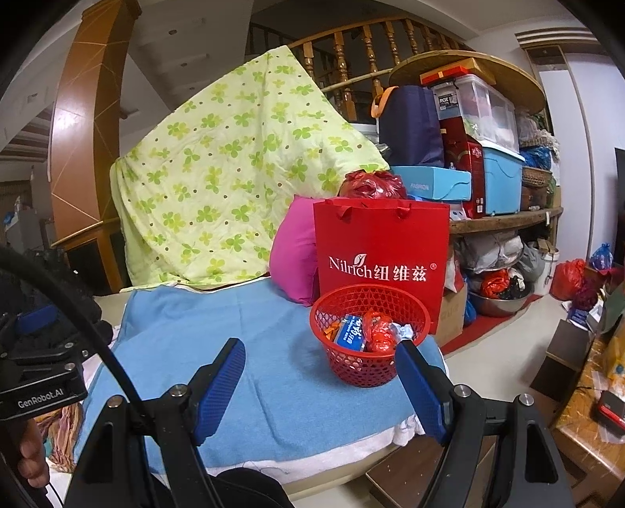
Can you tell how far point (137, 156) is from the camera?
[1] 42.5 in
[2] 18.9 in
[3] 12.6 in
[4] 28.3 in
[1]
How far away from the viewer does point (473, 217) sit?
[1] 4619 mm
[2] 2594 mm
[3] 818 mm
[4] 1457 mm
[3]
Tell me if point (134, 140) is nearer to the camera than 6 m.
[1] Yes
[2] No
[1]
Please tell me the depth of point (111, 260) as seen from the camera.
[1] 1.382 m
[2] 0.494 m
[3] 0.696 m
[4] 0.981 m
[4]
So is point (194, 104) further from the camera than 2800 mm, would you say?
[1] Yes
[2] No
[2]
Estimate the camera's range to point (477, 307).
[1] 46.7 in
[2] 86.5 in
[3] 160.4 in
[1]
